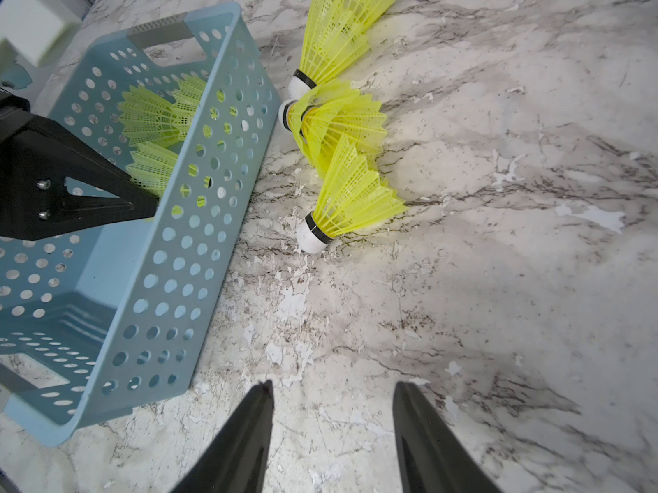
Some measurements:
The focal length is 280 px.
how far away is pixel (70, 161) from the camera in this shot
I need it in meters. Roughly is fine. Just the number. 0.16
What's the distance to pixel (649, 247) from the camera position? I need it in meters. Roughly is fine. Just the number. 0.15
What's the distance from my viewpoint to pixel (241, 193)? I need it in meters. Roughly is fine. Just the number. 0.24
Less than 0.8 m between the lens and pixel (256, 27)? yes
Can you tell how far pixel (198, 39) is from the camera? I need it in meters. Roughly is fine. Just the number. 0.23
